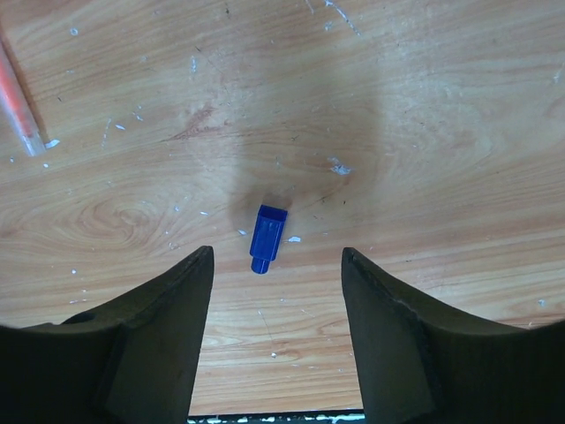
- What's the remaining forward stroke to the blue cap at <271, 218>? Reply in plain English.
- The fingertips would come level with the blue cap at <271, 218> after a forward move of 17 millimetres.
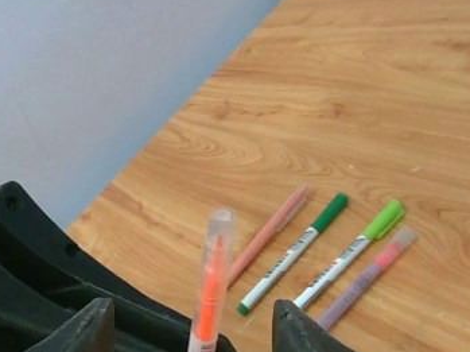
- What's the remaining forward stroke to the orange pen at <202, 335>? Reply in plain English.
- The fingertips would come level with the orange pen at <202, 335> after a forward move of 15 millimetres.
